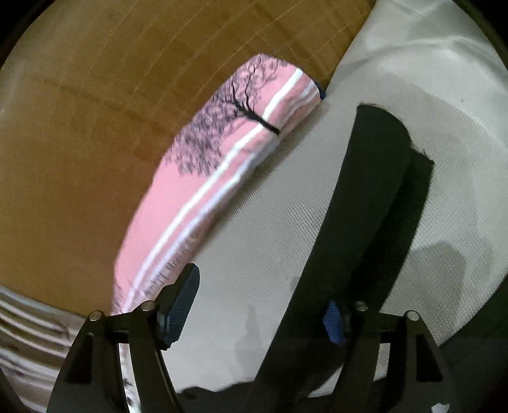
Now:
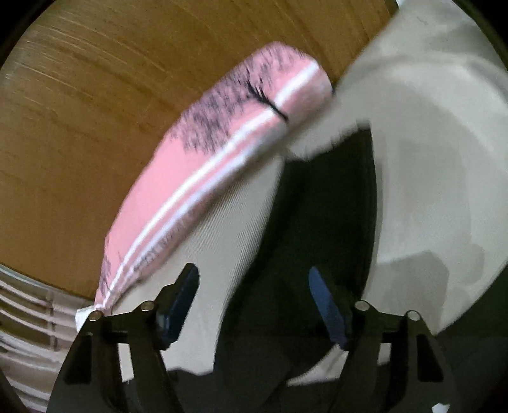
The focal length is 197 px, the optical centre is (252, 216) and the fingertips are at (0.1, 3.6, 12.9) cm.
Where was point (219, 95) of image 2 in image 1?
[208, 114]
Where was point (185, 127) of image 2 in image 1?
[179, 150]
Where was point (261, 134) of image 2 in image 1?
[253, 150]
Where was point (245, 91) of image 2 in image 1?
[232, 107]
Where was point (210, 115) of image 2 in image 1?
[200, 136]
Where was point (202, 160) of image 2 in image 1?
[198, 182]
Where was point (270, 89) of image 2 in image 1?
[257, 102]
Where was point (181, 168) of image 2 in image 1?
[179, 191]
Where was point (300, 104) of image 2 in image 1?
[289, 114]
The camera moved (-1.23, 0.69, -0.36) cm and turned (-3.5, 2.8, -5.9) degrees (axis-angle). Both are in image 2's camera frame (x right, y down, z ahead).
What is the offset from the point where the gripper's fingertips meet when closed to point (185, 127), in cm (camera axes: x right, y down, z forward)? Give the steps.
Match in image 1: (179, 150)
Lens distortion: too large to triangulate
Estimated depth ≈ 27.3 cm
Right of the camera ≈ -10.5 cm
Down from the camera ≈ -13.8 cm
From the fingertips = (right, down, depth) - fingertips = (-10.5, -13.8, 27.3) - (0.1, 3.6, 12.9) = (-10.6, -17.4, 14.4) cm
If I closed now, would that point be between the fingertips? no
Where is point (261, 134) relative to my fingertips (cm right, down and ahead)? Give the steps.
Match in image 1: (253, 150)
Lens distortion: small
Corrected for the turn = (253, 150) rotated by (3.5, -2.8, 5.9) degrees = (251, 136)
Parallax in x = 251 - 261 = -10 px
Pixels from centre = 251 - 252 = -1 px
Depth = (focal length × move right - pixels from centre × move ahead) / parallax = (197 × (-1.23) - (-1) × (-0.36)) / (-10) = (-242.31 - 0.36) / (-10) = -242.67 / (-10) = 24.3 cm
Right of the camera ≈ 1.2 cm
Down from the camera ≈ -10.7 cm
From the fingertips = (right, down, depth) - fingertips = (1.2, -10.7, 24.3) - (0.1, 3.6, 12.9) = (1.1, -14.3, 11.4) cm
If I closed now, would that point be between the fingertips? no
